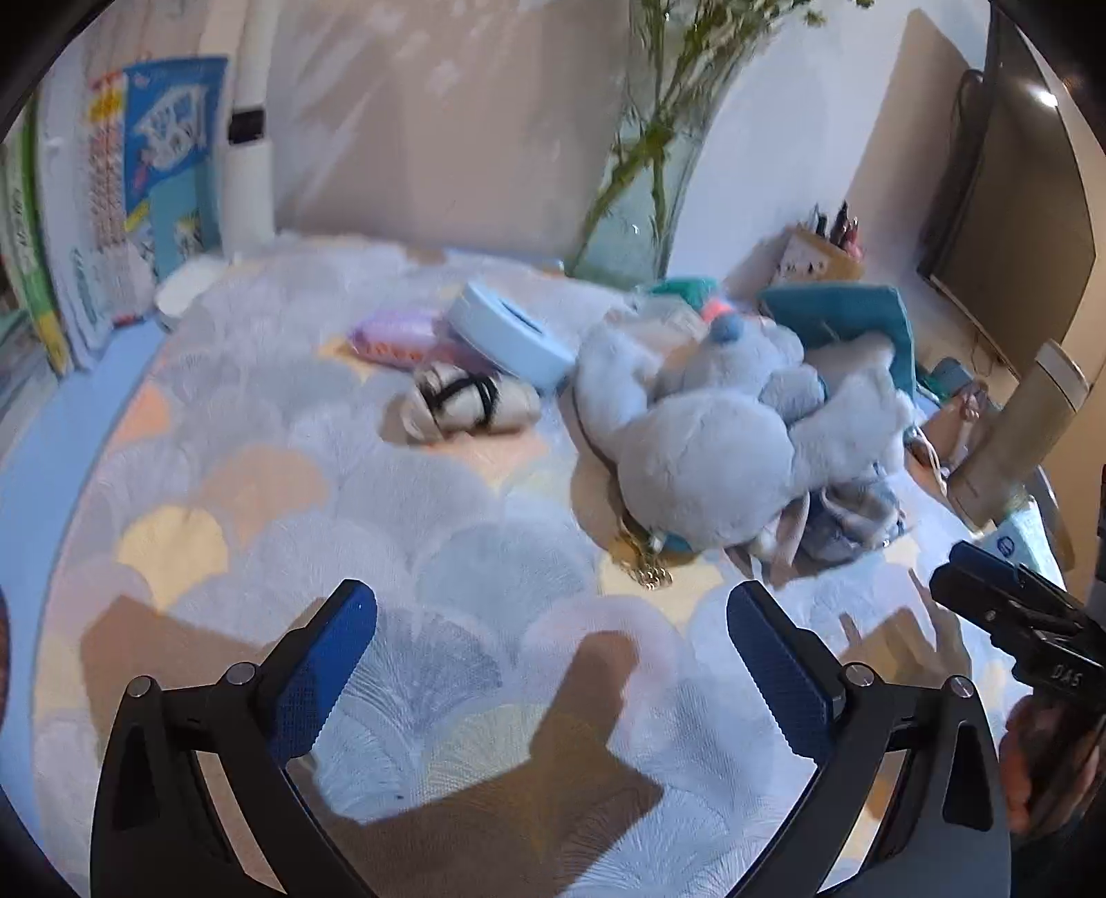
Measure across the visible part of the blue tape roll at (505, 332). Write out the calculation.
Actual size ≈ 6.6 cm
Edge pixels: (454, 299), (567, 379)
Size in pixels = sqrt((567 - 454)^2 + (379 - 299)^2) = 138 px
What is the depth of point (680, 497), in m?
0.140
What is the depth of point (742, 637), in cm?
9.6
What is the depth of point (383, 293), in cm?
25.2
